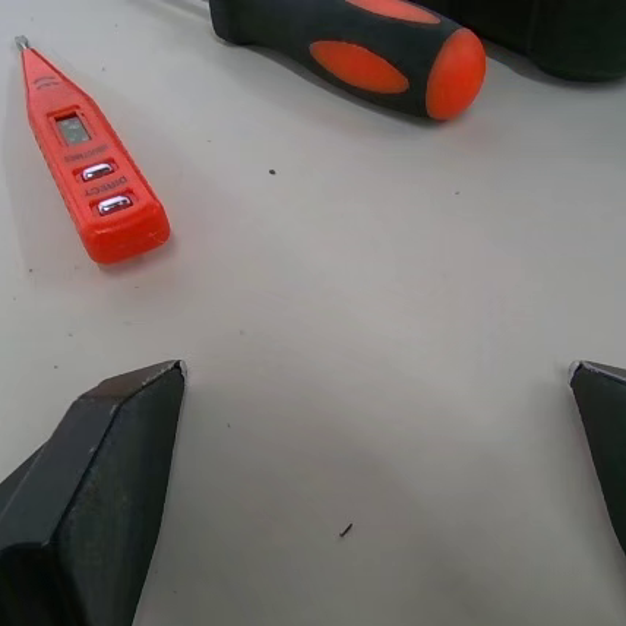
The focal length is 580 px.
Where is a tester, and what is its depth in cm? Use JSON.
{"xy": [89, 155], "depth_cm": 13.2}
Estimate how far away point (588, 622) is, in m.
0.083
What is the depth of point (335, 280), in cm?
12.2
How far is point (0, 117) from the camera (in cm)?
16.2
